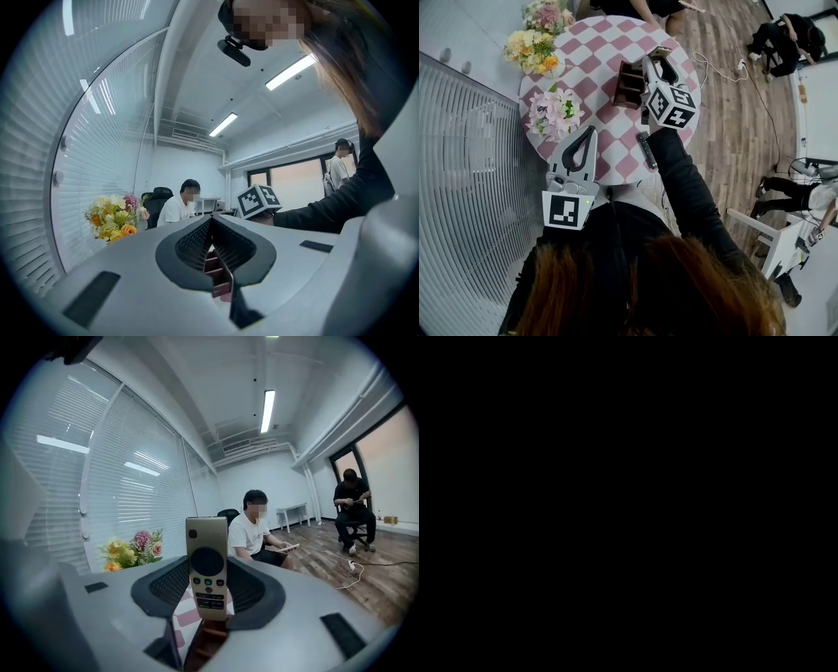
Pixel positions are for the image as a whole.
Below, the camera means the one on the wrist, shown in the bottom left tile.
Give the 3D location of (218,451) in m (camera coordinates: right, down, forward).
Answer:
(0.324, -2.032, 3.246)

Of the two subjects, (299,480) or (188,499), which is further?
(299,480)

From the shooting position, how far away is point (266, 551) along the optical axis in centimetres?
89.5

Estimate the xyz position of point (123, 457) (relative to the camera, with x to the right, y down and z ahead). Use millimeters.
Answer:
(-542, -313, 458)

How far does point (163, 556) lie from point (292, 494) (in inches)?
147.20

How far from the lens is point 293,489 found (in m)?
2.66

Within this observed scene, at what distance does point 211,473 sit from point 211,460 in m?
0.77

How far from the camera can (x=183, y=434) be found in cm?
136.2

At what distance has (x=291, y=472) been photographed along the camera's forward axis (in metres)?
2.68

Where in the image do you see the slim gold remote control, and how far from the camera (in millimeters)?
[206,565], 98 millimeters

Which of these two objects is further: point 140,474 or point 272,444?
point 272,444

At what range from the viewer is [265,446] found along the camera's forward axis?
2.63 meters

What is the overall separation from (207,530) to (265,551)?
43.03 inches

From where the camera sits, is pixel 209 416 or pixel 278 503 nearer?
pixel 209 416

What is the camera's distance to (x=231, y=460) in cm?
308.7

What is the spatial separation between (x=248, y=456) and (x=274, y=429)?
3.901 ft

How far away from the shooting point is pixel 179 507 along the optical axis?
3.117 ft

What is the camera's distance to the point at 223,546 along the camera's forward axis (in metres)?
0.10
